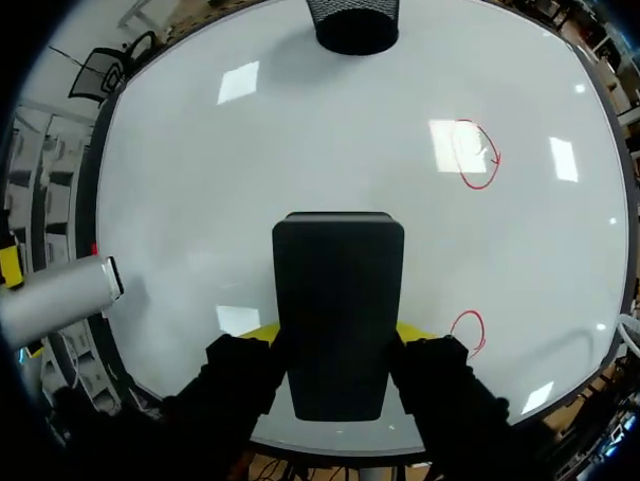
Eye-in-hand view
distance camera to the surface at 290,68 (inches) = 6
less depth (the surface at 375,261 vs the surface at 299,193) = surface at 375,261
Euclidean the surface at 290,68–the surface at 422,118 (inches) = 5
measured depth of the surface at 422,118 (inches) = 6
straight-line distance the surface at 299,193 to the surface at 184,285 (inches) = 6
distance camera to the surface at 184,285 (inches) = 8
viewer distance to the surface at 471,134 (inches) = 5
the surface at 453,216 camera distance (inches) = 6
